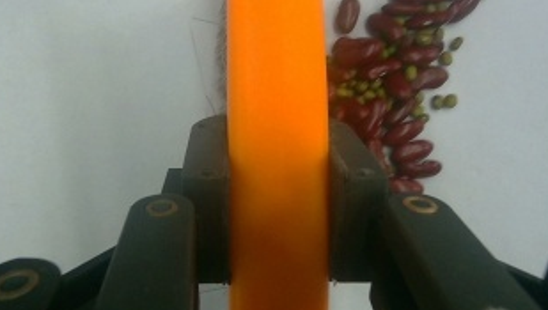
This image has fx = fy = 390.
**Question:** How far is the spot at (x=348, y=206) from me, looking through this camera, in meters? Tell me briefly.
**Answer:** Close to 0.075 m.

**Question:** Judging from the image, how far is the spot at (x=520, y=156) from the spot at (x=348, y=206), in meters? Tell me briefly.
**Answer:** Looks like 0.110 m.

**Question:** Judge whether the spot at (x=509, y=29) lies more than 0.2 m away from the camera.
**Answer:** No

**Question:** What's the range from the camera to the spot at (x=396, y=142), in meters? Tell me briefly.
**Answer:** 0.150 m or so.

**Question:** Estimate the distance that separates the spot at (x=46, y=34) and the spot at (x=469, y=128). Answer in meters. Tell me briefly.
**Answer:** Around 0.172 m.

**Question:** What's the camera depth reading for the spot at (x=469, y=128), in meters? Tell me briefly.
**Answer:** 0.153 m, roughly.

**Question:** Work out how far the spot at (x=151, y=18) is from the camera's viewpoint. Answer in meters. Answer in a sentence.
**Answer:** It's 0.152 m away.

